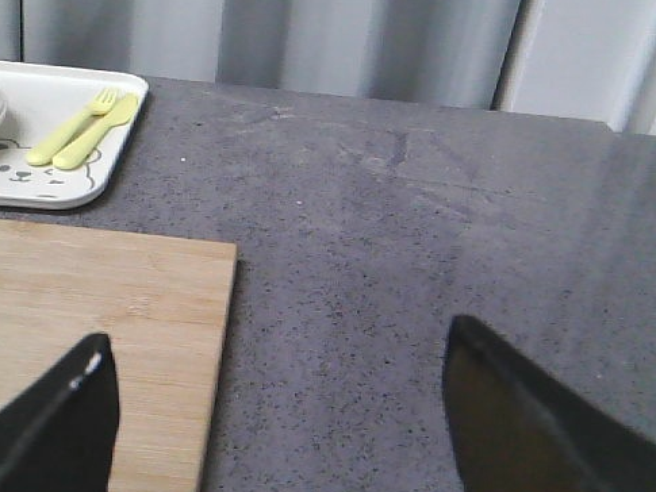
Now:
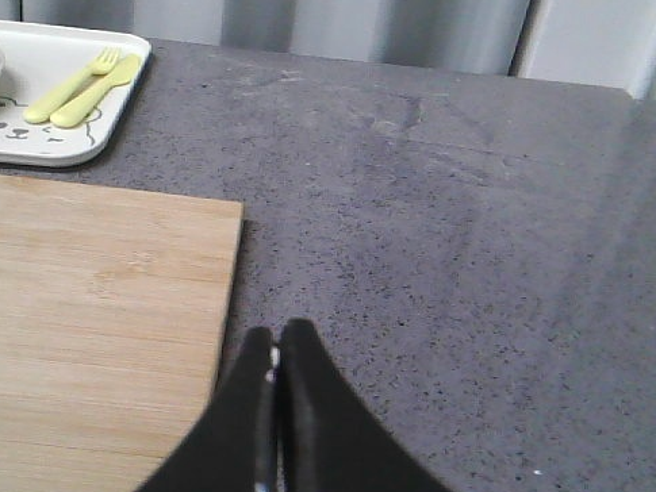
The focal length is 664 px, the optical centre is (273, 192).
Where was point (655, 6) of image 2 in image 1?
[632, 43]
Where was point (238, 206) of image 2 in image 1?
[232, 247]
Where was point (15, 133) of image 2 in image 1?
[18, 176]
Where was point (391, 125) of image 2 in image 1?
[379, 161]
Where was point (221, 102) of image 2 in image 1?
[215, 140]
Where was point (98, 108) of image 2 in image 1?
[97, 149]
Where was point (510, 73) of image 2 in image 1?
[493, 107]
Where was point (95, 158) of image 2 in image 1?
[95, 200]
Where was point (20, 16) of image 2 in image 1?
[21, 55]
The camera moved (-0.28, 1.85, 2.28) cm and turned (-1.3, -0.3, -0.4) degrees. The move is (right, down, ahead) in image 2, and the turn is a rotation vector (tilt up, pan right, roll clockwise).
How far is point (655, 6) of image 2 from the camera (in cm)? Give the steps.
In image 1: (632, 43)
Lens distortion: small
Without the rotation = (632, 43) rotated by (1.3, 0.3, 0.4) degrees = (640, 29)
Parallax in y = 29 - 6 = 23 px
Pixels from centre = 29 - 192 = -163 px
Depth = (focal length * move down - pixels from centre * move ahead) / parallax = (664 * 1.85 - (-163) * 2.28) / 23 = (1228.4 - (-371.64)) / 23 = 1600.04 / 23 = 69.6 cm
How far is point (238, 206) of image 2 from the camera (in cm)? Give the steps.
In image 1: (232, 247)
Lens distortion: small
Without the rotation = (232, 247) rotated by (1.3, 0.3, 0.4) degrees = (235, 232)
Parallax in y = 232 - 206 = 26 px
Pixels from centre = 232 - 192 = 40 px
Depth = (focal length * move down - pixels from centre * move ahead) / parallax = (664 * 1.85 - 40 * 2.28) / 26 = (1228.4 - 91.2) / 26 = 1137.2 / 26 = 43.7 cm
